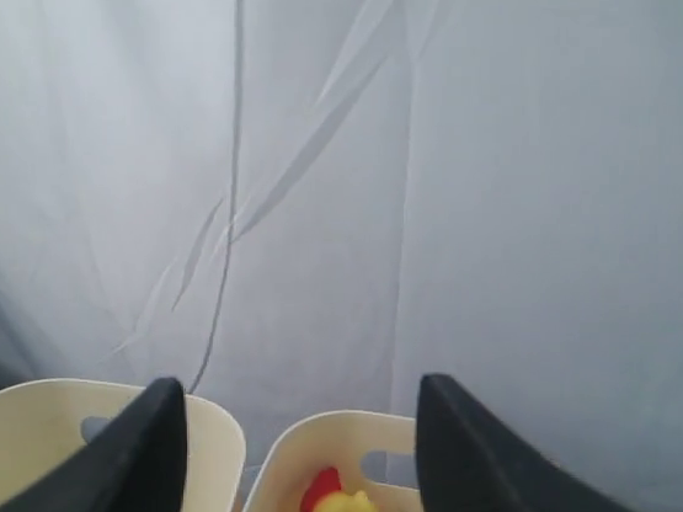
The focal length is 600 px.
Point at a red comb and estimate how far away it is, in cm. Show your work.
Position in the image: (326, 483)
Endpoints: (299, 510), (337, 474)
Apparent span = √((337 - 299)² + (510 - 474)²) = 52 px
Actual span ≈ 3.3 cm
Distance from the camera = focal length · actual span / apparent span = 600 · 3.3 / 52 = 38.1 cm
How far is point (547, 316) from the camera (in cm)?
47.2
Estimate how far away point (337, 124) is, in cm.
46.4
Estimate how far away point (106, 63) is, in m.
0.504
